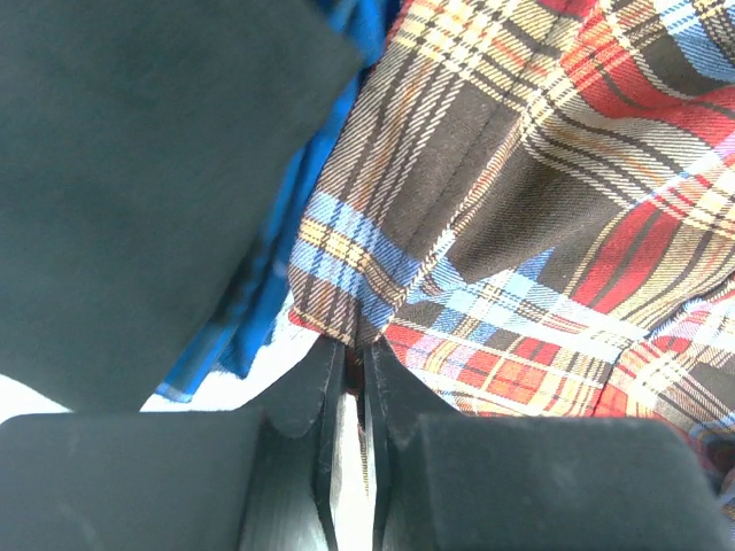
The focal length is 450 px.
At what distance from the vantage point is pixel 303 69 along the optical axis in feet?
0.297

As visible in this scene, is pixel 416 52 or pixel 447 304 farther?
pixel 447 304

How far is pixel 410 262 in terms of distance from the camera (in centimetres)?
12.7

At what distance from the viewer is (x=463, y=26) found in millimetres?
107

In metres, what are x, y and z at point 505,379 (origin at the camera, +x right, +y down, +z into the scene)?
(0.065, 0.044, 0.199)

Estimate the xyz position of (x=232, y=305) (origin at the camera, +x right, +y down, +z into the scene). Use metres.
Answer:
(-0.039, 0.008, 0.141)

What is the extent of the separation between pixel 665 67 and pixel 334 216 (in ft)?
0.344

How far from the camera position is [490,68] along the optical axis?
0.114 metres

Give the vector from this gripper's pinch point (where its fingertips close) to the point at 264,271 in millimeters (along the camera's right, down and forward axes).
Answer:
(-27, -21, -12)

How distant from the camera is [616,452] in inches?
1.24

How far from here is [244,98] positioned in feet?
0.313

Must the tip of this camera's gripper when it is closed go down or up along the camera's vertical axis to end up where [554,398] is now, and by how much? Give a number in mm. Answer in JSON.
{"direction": "down", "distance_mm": 37}

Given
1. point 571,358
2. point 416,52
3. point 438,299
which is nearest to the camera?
point 416,52

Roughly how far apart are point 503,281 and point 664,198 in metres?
0.060

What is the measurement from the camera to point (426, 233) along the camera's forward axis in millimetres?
126

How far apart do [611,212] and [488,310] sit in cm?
5.4

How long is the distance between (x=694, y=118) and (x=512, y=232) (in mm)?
62

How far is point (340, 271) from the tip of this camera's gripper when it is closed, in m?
0.029

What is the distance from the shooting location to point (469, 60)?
11.2 cm

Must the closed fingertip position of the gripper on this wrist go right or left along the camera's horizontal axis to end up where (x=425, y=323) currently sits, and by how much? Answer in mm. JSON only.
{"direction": "right", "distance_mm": 27}

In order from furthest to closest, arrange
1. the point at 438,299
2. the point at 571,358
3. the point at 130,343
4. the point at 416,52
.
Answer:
1. the point at 571,358
2. the point at 438,299
3. the point at 130,343
4. the point at 416,52

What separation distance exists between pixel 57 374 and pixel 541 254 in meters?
0.174

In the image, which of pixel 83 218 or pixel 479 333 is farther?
pixel 479 333

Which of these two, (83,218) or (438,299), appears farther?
(438,299)

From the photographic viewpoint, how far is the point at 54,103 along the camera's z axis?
99 millimetres

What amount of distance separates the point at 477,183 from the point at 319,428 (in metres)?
0.083

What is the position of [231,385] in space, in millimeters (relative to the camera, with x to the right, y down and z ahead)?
(-61, 50, 215)
